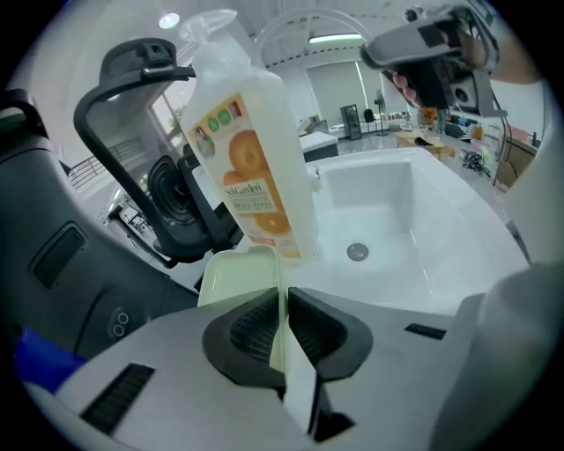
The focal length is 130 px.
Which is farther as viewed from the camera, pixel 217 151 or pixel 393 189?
pixel 393 189

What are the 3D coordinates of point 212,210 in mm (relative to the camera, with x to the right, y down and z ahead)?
(-255, -52, 456)

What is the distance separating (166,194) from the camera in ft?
1.244

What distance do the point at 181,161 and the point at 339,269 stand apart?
0.558 meters

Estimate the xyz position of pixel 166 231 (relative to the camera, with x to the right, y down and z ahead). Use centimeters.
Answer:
(-41.3, 2.5, 38.5)

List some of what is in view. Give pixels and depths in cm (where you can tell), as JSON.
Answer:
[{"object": "dish", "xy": [233, 273]}, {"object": "translucent detergent bottle", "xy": [251, 150], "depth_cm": 9.6}]

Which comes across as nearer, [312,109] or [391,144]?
[391,144]

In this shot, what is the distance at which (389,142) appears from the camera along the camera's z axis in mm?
2541

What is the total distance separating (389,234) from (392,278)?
0.125m

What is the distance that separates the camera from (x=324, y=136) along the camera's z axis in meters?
0.857

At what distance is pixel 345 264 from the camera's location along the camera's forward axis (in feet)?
1.001

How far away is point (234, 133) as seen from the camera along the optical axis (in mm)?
89

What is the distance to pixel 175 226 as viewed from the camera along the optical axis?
1.370ft

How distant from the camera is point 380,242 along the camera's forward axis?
30.1 centimetres

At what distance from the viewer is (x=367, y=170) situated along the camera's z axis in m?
0.337

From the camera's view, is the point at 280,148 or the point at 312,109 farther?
the point at 312,109

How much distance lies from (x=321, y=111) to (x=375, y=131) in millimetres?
1857

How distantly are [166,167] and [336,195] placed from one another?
59.0cm
